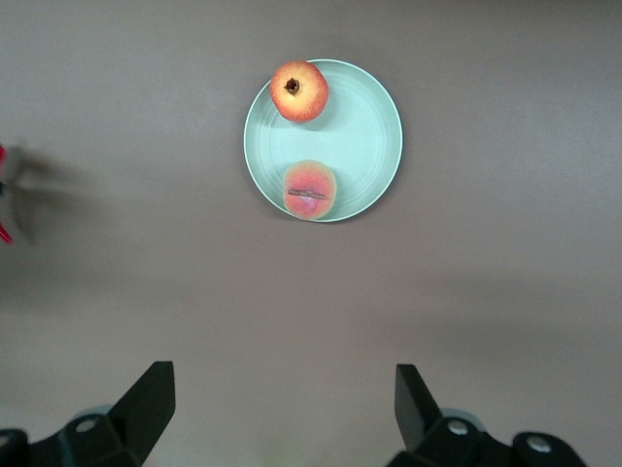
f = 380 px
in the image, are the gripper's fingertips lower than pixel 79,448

no

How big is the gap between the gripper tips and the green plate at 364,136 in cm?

44.2

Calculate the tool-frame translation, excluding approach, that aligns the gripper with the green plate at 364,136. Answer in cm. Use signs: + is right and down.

8.9, -15.7

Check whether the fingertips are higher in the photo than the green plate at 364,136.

no

